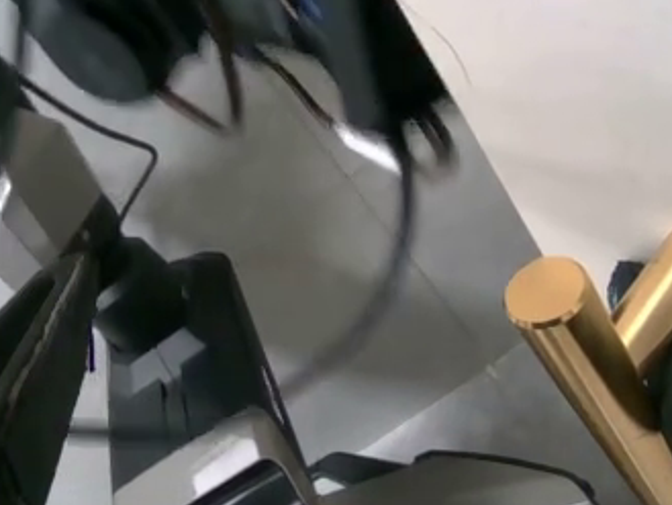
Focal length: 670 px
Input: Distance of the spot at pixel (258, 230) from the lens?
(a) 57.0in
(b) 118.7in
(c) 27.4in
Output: c
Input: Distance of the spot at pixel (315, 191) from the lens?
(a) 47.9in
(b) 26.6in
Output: b
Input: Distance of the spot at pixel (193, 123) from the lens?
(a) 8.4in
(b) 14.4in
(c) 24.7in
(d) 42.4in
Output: c
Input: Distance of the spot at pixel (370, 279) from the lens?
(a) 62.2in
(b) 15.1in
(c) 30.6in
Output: c
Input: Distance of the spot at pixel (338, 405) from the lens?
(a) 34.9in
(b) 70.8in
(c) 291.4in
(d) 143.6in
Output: a
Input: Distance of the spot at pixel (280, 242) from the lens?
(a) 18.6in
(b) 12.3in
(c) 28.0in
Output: c
